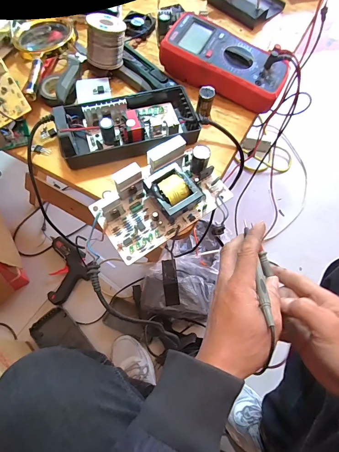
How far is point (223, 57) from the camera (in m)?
0.400
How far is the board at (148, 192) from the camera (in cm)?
33.7
